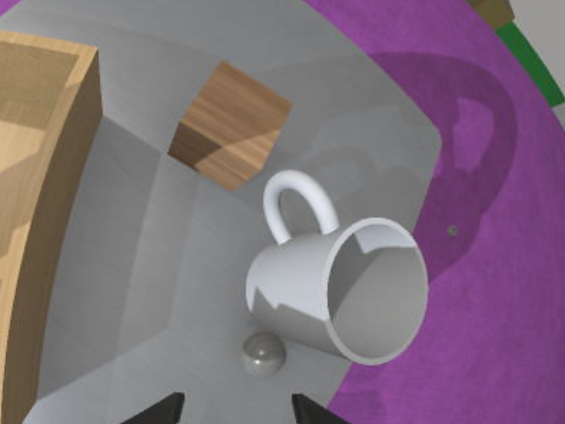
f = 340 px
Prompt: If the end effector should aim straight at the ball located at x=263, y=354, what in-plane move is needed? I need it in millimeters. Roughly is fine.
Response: right 14; up 5

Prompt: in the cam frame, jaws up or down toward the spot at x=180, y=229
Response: up

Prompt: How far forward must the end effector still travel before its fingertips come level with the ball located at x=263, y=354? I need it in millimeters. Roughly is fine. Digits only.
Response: 35

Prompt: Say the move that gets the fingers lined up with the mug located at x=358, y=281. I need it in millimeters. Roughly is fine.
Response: right 75; up 39

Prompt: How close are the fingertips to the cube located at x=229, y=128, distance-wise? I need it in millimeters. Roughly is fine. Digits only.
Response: 134

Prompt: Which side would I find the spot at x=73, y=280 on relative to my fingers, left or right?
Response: left

